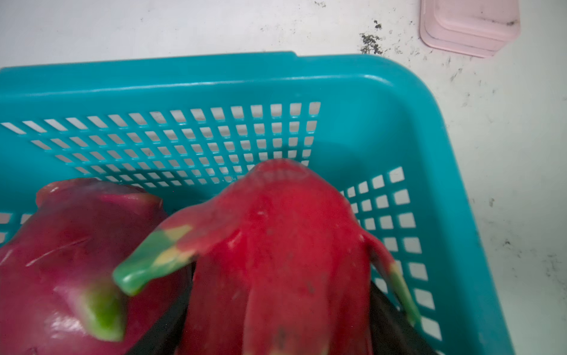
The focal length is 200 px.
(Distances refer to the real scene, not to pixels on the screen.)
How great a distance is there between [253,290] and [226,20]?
0.273 metres

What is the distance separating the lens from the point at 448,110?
0.695 ft

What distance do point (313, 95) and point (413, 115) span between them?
47 millimetres

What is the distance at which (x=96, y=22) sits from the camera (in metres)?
0.228

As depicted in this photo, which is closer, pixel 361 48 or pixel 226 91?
pixel 226 91

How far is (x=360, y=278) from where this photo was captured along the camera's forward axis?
0.266 feet

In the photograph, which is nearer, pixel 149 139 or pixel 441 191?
pixel 441 191

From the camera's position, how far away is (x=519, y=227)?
18.5cm

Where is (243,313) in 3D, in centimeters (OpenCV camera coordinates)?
(-1.3, 4.0, 6.4)

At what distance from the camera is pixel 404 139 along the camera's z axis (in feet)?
0.318

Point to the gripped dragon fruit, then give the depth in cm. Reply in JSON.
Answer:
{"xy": [284, 247], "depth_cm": 7.1}

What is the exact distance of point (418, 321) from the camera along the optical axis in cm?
7.3

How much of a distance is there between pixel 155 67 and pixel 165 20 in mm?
202

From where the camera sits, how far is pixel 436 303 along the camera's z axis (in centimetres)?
8.7

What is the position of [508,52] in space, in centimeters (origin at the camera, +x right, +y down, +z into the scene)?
(25.9, -13.5, 23.1)

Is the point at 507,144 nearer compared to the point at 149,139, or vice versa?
the point at 149,139

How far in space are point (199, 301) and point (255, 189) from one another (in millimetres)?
43

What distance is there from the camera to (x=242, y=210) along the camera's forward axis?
0.256 feet
